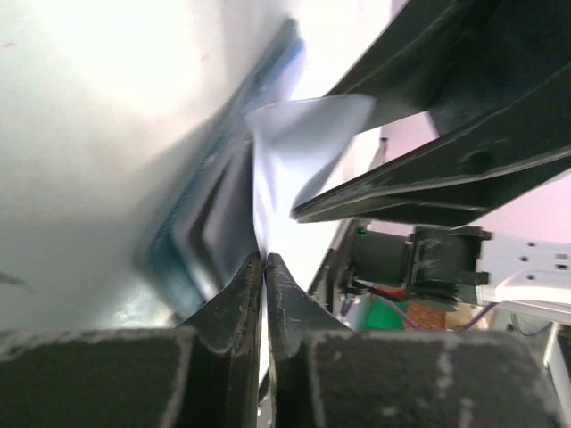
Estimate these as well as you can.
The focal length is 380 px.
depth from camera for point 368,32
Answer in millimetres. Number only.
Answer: 412
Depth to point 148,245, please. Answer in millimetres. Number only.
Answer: 119
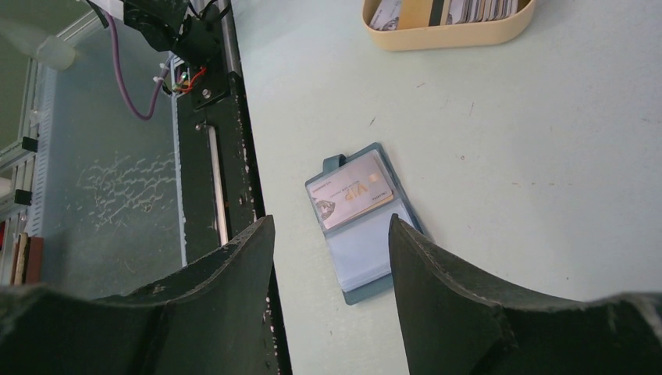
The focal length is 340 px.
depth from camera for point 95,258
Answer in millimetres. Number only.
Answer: 541
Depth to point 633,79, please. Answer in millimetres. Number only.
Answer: 316
